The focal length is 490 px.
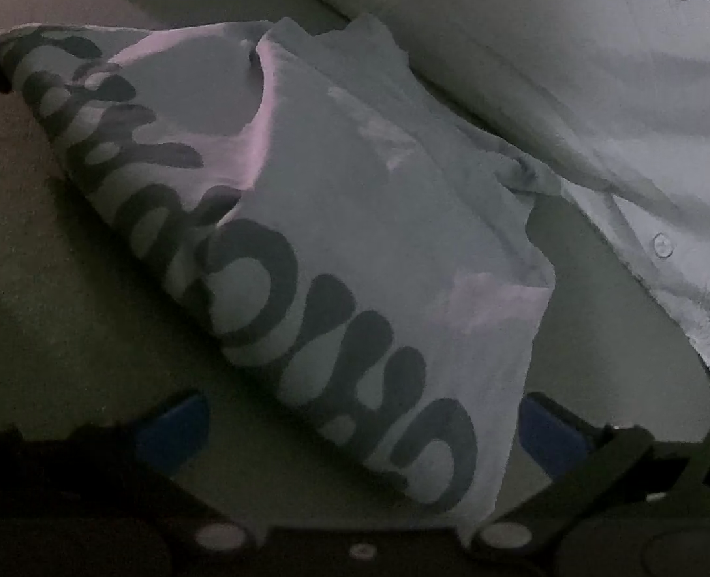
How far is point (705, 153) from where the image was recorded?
421 millimetres

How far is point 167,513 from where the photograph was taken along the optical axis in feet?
0.207

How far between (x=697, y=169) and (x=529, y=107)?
0.688ft

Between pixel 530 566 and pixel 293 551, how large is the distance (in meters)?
0.029

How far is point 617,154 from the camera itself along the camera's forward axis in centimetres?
48.1

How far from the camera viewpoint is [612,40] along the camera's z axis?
1.327ft

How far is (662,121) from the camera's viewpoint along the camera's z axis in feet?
1.403

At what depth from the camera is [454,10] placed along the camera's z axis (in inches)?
18.41

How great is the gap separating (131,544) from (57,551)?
10 mm

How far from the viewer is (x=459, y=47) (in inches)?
19.44

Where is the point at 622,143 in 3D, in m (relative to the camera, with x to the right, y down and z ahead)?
(0.299, -0.161, 0.469)

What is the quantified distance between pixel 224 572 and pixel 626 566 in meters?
0.048

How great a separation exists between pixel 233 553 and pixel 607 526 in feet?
0.159

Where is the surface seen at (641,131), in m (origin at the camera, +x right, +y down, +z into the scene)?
(0.313, -0.171, 0.447)

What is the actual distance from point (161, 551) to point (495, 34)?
54.6 centimetres

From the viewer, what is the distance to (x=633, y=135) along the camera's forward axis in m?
0.455

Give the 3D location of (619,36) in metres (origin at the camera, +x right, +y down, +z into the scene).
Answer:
(0.270, -0.258, 0.398)

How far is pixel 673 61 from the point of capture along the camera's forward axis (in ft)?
1.257
